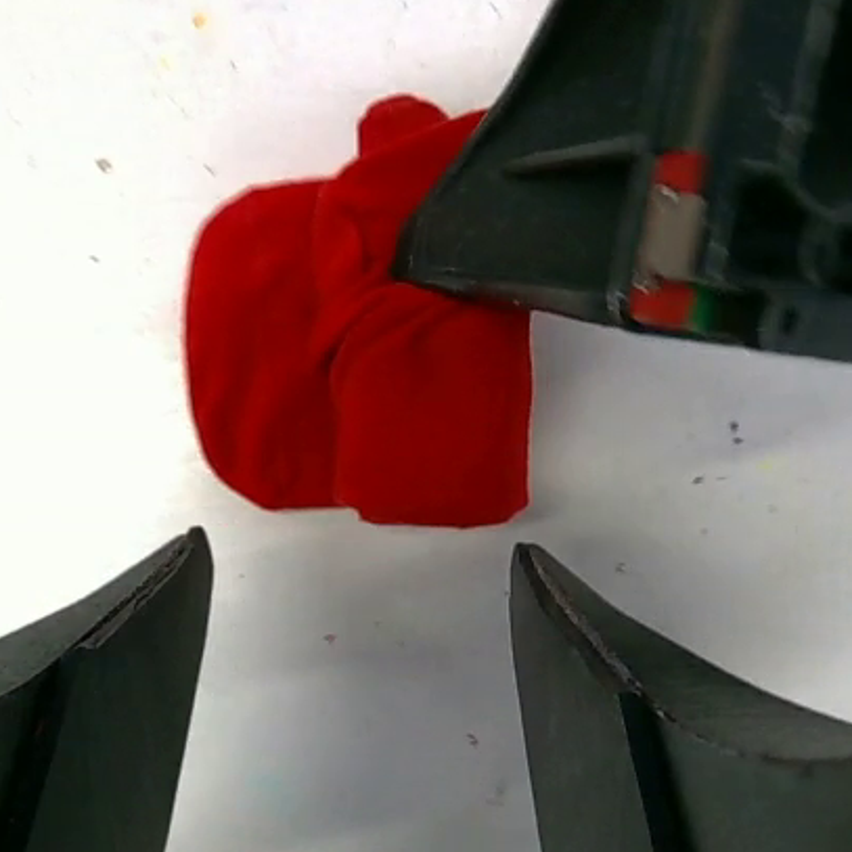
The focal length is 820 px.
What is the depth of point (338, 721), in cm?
19.7
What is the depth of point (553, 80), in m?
0.14
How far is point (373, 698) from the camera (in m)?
0.20
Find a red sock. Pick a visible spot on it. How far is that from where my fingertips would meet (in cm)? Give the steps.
Where the fingertips would meet: at (359, 559), depth ~ 14.9 cm
Red sock: at (365, 392), depth ~ 16.8 cm
Forward = object depth - fingertip depth = 16.8 - 14.9 = 1.9 cm
Right of the fingertips ~ 0.0 cm
Down from the fingertips ~ -3.2 cm
Distance = sqrt(forward**2 + right**2 + down**2) = sqrt(1.9**2 + 0.0**2 + (-3.2)**2) = 3.7 cm
